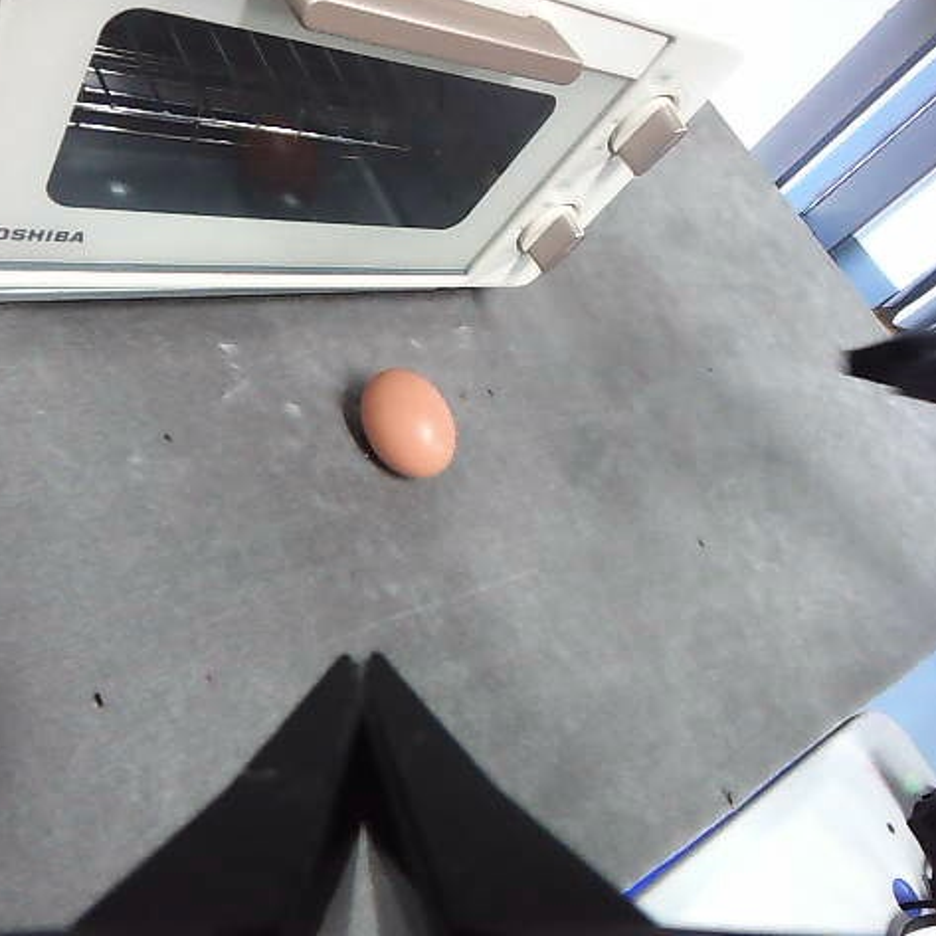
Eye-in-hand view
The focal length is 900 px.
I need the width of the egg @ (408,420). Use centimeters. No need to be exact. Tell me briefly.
Edge to edge, the egg @ (408,420) spans 5 centimeters.
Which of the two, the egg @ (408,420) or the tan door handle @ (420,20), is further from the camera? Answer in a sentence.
Depth comparison of the egg @ (408,420) and the tan door handle @ (420,20): the farther is the egg.
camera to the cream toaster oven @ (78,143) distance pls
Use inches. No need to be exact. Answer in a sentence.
The estimated depth of the cream toaster oven @ (78,143) from the camera is 12 inches.
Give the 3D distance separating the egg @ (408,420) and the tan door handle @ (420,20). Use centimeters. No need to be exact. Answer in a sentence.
The distance of the egg @ (408,420) from the tan door handle @ (420,20) is about 19 centimeters.
